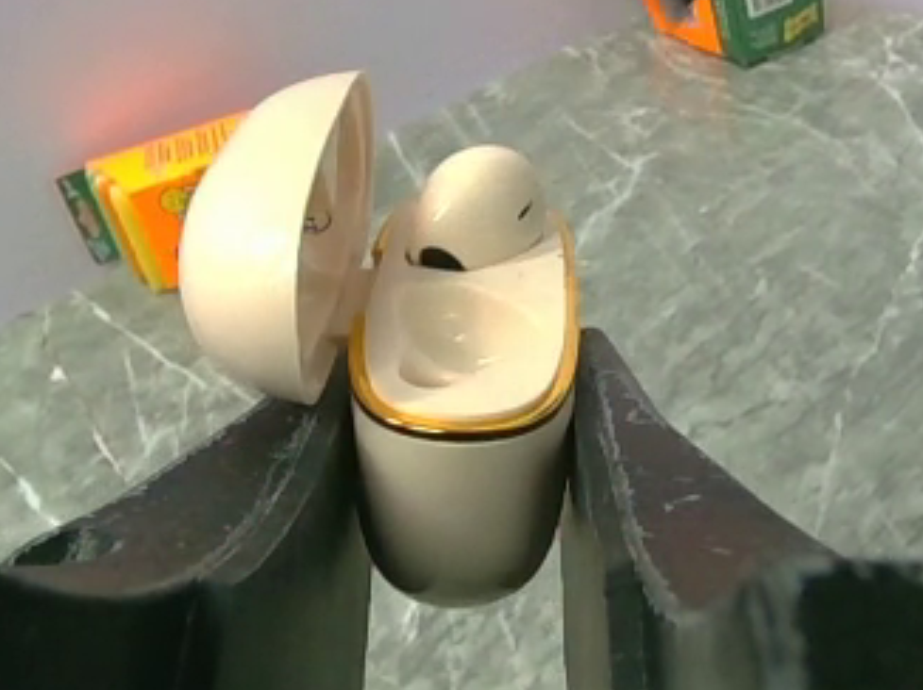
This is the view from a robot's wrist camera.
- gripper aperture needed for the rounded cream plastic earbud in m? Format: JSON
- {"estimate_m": 0.015}
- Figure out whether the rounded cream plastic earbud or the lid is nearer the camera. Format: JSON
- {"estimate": "lid"}
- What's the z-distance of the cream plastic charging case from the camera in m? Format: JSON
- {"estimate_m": 0.111}
